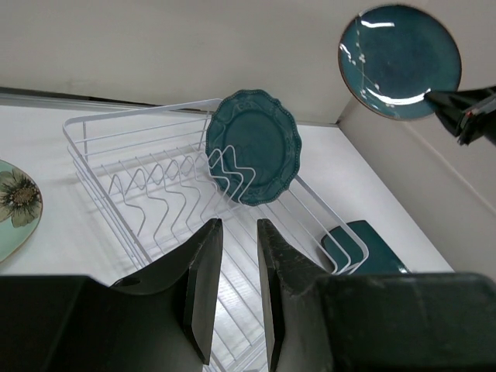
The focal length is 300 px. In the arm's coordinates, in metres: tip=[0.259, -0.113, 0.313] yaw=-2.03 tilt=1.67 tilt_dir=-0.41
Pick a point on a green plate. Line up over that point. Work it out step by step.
Green plate: at (250, 123)
Going straight down, the gripper lands: below the image
Offset right in the image ≈ 0.069 m
Offset up in the image ≈ 0.350 m
Image right, in the arm's axes = (cos(yaw), sin(yaw)) = (cos(-2.03), sin(-2.03)) = (-0.443, -0.896)
Image up, in the arm's axes = (-sin(yaw), cos(yaw)) = (0.896, -0.443)
Move = offset right × image right + offset up × image up = 0.069 × (-0.443, -0.896) + 0.350 × (0.896, -0.443) = (0.283, -0.217) m
Target = tip + move = (0.259, -0.113) + (0.283, -0.217) = (0.542, -0.330) m
Distance to move = √(0.283² + (-0.217)²) = 0.357 m
Lined up to begin with (within 0.02 m)? 0.357 ≥ 0.02, so no
